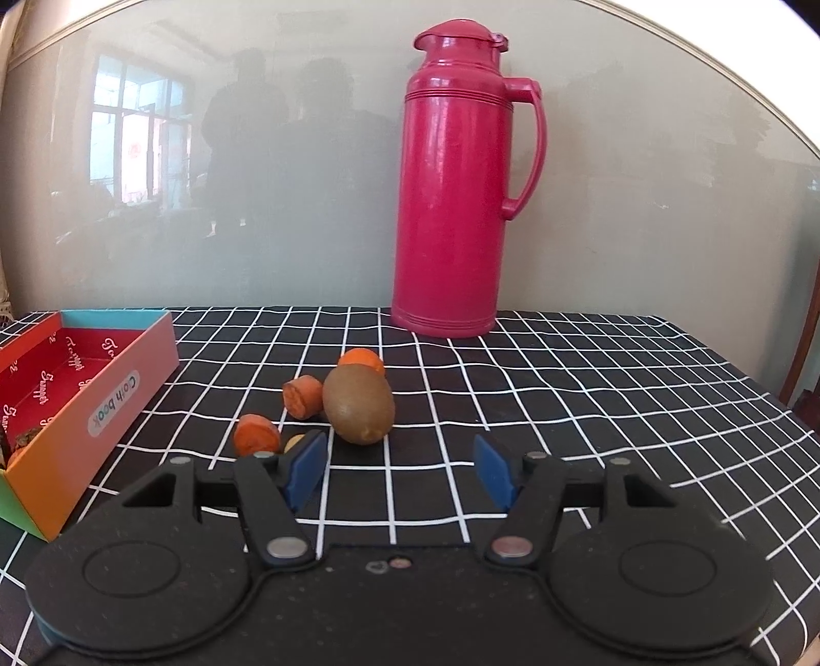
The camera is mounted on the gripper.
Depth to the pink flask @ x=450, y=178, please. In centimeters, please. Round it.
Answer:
37 cm
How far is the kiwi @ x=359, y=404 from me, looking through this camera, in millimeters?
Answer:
239 mm
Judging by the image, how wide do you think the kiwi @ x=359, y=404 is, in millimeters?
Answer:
46 mm
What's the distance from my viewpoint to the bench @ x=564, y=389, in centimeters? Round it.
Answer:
33 cm
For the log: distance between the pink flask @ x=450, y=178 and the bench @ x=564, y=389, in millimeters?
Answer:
242 mm
